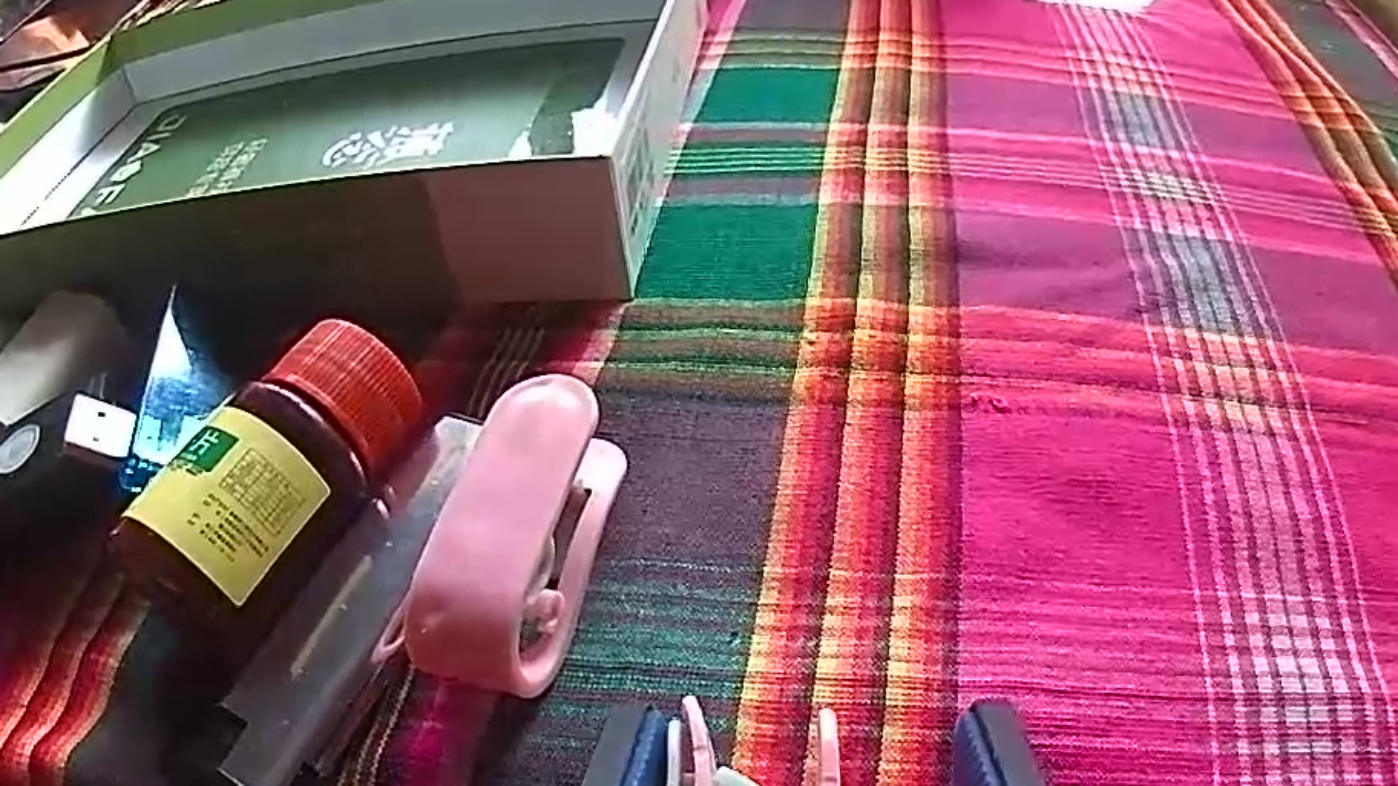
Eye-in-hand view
If the picture were reflected across its vertical centre line, is the pink clip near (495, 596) then to the left or right of the pill bottle near (265, 484)?
(A) right
(B) left
(B) left

If the goal is to get the pill bottle near (265, 484) nearer the photo's vertical midline, should I tap its right or left side?
(A) right
(B) left
(B) left

